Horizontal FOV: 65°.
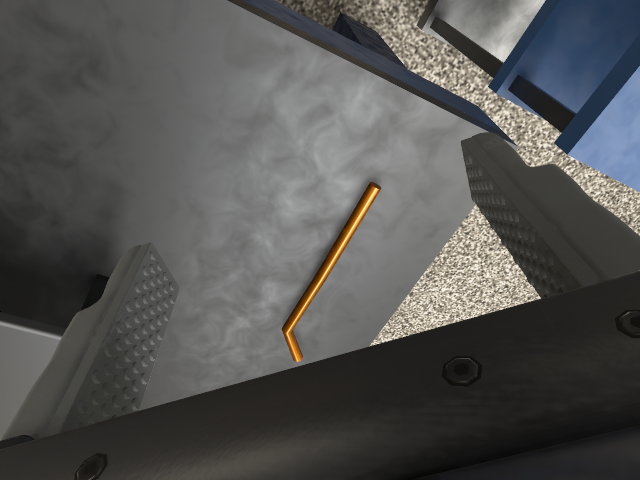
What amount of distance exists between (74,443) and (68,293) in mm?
841

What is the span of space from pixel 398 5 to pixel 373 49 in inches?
15.13

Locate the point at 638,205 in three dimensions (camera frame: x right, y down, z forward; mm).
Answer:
(1214, -132, 1898)

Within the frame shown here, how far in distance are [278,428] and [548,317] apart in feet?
0.120

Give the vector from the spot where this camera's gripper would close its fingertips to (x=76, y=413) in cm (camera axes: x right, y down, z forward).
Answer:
(-4.7, 4.2, -5.4)

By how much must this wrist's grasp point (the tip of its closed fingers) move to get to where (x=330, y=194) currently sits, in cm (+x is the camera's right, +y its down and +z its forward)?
(1.9, -6.3, 60.3)

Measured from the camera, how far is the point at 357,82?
665 millimetres

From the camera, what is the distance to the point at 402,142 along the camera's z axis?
0.720 m

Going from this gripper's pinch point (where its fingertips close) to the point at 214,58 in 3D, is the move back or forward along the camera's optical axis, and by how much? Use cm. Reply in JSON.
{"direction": "forward", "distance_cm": 47.5}

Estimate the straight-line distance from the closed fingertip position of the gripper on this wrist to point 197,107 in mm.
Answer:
560

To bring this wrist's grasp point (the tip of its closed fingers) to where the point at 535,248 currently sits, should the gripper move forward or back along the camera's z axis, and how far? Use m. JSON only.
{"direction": "back", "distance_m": 0.054}

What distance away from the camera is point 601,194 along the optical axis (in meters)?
1.853

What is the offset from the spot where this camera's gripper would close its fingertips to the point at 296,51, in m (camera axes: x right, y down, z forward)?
(-0.027, -0.234, 0.479)

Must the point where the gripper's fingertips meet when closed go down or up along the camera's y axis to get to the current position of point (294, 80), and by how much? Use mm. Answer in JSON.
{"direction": "up", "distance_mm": 204}

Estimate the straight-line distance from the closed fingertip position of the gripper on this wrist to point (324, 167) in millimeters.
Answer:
585

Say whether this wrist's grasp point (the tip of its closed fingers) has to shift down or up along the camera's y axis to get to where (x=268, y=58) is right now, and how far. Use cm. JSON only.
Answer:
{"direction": "up", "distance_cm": 22.6}

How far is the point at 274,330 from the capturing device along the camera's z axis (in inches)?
35.83

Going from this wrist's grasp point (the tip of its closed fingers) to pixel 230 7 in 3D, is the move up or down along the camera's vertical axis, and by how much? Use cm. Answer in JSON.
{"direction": "up", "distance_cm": 27.3}

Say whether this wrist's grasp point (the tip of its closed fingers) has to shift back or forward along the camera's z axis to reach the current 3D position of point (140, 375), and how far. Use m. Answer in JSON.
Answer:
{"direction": "back", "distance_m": 0.027}

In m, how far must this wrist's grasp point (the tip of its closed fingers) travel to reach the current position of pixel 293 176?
0.587
